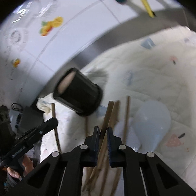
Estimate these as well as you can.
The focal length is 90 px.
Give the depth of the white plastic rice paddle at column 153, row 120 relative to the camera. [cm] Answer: ~14.7 cm
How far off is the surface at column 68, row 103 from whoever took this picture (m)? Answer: ~0.224 m
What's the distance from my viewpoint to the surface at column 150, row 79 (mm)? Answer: ~192 mm
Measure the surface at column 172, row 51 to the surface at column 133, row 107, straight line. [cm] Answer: ~20.6 cm
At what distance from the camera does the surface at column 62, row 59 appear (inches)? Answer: ~13.0 in
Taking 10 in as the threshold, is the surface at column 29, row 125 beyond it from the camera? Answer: yes
